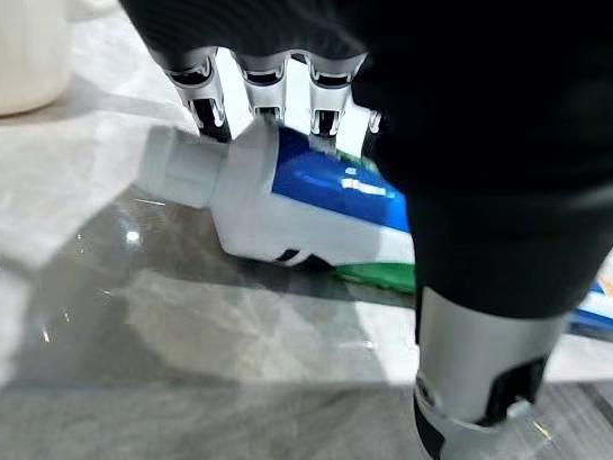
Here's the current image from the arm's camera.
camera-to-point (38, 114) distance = 0.165 m
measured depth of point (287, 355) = 0.122 m
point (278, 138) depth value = 0.141 m
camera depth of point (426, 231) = 0.069 m
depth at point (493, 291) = 0.062 m
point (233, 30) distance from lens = 0.077 m
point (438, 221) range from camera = 0.062 m
